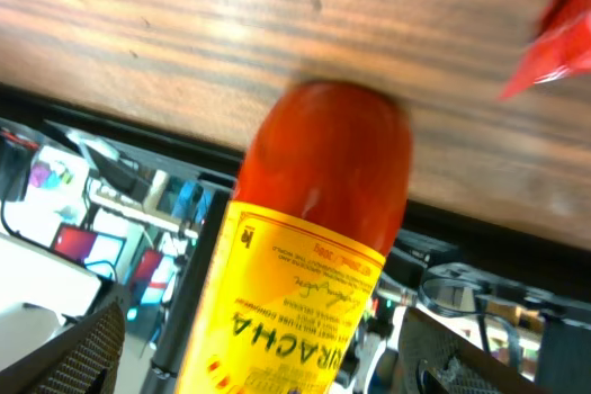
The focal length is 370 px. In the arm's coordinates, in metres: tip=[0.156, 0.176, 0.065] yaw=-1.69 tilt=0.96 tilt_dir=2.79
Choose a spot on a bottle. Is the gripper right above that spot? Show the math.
Bottle: pixel (313, 220)
Going straight down, the gripper lands at: (346, 62)
Offset right in the image ≈ 0.006 m, after correcting for the viewing angle (in raw pixels, the point is left of the landing spot)
Offset up in the image ≈ -0.012 m
Image right, in the arm's axes = (cos(yaw), sin(yaw)) = (cos(-1.69), sin(-1.69)) = (-0.119, -0.993)
Image up, in the arm's axes = (-sin(yaw), cos(yaw)) = (0.993, -0.119)
Move = offset right × image right + offset up × image up = 0.006 × (-0.119, -0.993) + (-0.012) × (0.993, -0.119) = (-0.013, -0.005) m
New position = tip + move = (0.156, 0.176) + (-0.013, -0.005) = (0.143, 0.171) m
Distance to move = √((-0.013)² + (-0.005)²) = 0.014 m
Lined up (within 0.02 m)? 0.014 < 0.02, so yes
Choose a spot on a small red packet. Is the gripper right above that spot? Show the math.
Small red packet: pixel (578, 45)
Going straight down, the gripper lands at: (346, 62)
Offset right in the image ≈ 0.032 m
Offset up in the image ≈ 0.049 m
Image right, in the arm's axes = (cos(yaw), sin(yaw)) = (cos(-1.69), sin(-1.69)) = (-0.119, -0.993)
Image up, in the arm's axes = (-sin(yaw), cos(yaw)) = (0.993, -0.119)
Move = offset right × image right + offset up × image up = 0.032 × (-0.119, -0.993) + 0.049 × (0.993, -0.119) = (0.045, -0.038) m
New position = tip + move = (0.156, 0.176) + (0.045, -0.038) = (0.201, 0.138) m
Distance to move = √(0.045² + (-0.038)²) = 0.059 m
Lined up (within 0.02 m)? 0.059 ≥ 0.02, so no
